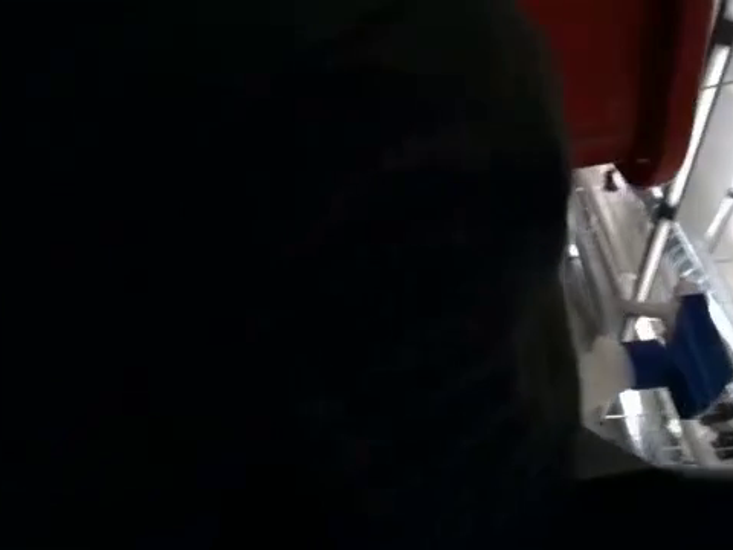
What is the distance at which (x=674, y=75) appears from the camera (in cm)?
23.9

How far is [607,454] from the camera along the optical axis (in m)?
0.062

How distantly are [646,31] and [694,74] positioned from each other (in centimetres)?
3.1

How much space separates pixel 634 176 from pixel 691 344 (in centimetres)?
10.4

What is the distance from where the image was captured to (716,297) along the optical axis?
2.745 meters

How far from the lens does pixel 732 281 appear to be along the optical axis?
2.734 metres

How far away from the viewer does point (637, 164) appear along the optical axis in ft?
0.941

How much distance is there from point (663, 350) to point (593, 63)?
0.554ft

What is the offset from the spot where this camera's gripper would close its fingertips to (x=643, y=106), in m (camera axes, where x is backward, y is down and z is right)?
(-0.152, -0.111, 0.138)

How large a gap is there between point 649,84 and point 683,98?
18mm

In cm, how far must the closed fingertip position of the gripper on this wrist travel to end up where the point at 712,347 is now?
25.5

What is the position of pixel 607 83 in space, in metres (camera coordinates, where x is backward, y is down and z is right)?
(-0.264, -0.103, 0.131)

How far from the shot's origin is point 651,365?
290mm

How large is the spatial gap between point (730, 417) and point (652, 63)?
339.1 cm

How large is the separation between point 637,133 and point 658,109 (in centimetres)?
2.0

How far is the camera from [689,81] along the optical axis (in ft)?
0.782

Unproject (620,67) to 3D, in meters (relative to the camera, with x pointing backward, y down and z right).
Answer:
(-0.256, -0.109, 0.135)

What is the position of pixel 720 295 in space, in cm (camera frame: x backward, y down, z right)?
(-274.1, 11.6, 201.5)

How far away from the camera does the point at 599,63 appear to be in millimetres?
258

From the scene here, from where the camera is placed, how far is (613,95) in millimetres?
267
